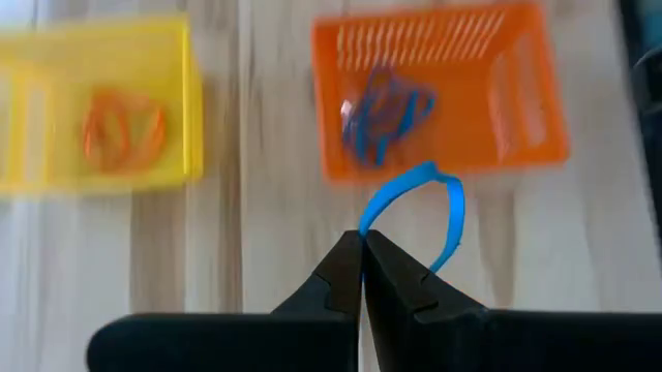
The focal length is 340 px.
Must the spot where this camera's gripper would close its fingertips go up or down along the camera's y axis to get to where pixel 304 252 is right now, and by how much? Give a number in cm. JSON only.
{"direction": "down", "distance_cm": 2.9}

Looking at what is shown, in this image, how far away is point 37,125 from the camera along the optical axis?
0.257m

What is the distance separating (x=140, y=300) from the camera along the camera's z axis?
254 mm

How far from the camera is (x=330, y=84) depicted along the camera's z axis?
244 millimetres

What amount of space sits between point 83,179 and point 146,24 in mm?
133

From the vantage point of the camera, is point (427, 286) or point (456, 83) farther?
point (456, 83)

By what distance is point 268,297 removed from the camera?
0.252m

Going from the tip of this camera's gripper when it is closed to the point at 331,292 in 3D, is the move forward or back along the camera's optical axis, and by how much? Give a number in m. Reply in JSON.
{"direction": "back", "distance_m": 0.045}

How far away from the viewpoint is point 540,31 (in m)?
0.213

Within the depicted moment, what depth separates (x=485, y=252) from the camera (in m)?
0.252

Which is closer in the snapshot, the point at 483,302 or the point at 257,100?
the point at 483,302

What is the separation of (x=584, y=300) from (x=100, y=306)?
0.365 meters

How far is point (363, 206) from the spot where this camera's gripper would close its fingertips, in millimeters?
150

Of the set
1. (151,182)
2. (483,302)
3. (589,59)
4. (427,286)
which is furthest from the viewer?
(589,59)

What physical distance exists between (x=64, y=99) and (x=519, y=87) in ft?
1.176

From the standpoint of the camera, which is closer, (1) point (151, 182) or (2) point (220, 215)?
(1) point (151, 182)

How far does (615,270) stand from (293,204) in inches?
9.75

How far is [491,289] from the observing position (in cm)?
24.8

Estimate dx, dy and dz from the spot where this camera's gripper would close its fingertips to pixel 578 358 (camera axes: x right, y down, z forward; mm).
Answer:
(17, 0, -73)

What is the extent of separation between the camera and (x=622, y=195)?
0.254 meters

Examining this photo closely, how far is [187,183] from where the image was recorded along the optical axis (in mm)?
264

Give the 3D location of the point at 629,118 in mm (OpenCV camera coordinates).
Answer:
(233, -56, 261)

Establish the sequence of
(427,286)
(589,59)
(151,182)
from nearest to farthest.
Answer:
(427,286)
(151,182)
(589,59)

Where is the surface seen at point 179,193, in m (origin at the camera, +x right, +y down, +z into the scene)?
(-0.121, 0.004, 0.263)

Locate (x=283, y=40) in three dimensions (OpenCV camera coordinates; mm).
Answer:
(-41, -123, 277)

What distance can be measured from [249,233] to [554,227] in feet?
0.764

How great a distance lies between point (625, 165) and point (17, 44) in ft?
1.481
